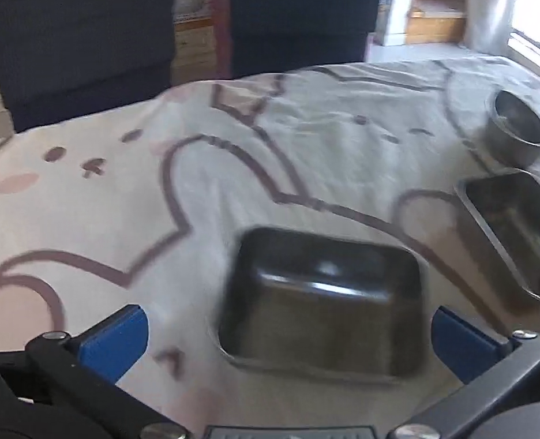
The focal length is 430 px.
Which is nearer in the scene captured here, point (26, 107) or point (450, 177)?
point (450, 177)

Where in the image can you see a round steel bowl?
(519, 128)

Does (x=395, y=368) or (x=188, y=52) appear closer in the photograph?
(x=395, y=368)

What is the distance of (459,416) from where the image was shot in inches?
2.50

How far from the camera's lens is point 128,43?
78.7 cm

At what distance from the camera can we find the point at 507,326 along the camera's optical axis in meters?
0.306

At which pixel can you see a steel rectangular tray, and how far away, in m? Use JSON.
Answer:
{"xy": [320, 296], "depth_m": 0.323}

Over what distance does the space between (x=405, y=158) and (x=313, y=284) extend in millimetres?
198

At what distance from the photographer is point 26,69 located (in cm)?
70.3

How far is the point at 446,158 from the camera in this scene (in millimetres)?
446

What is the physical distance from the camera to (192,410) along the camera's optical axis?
25.8 centimetres

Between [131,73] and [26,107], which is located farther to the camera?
[131,73]

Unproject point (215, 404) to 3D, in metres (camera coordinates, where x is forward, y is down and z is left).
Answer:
(0.262, 0.120, 0.036)

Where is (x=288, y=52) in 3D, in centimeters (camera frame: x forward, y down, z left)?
(102.7, -41.8, -4.5)

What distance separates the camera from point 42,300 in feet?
0.998

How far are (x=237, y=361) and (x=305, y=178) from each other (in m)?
0.196

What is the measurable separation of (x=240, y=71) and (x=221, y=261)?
2.676 ft

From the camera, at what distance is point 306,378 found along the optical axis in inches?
10.95

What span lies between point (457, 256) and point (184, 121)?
31.5 cm
